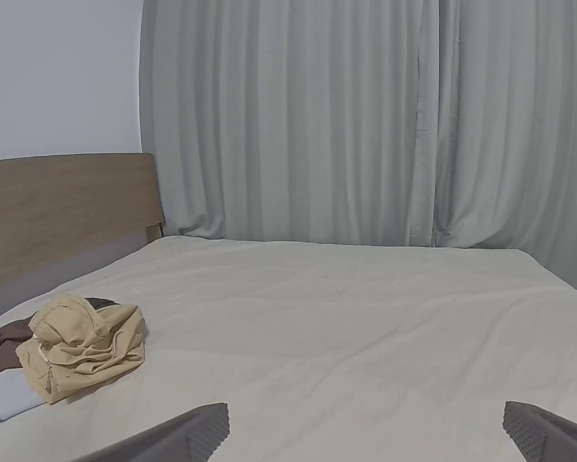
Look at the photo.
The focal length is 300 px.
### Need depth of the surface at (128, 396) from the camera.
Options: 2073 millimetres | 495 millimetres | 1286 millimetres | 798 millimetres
495 millimetres

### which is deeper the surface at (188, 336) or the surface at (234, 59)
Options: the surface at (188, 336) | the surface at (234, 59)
the surface at (234, 59)

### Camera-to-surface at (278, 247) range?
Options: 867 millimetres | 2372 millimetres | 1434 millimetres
1434 millimetres

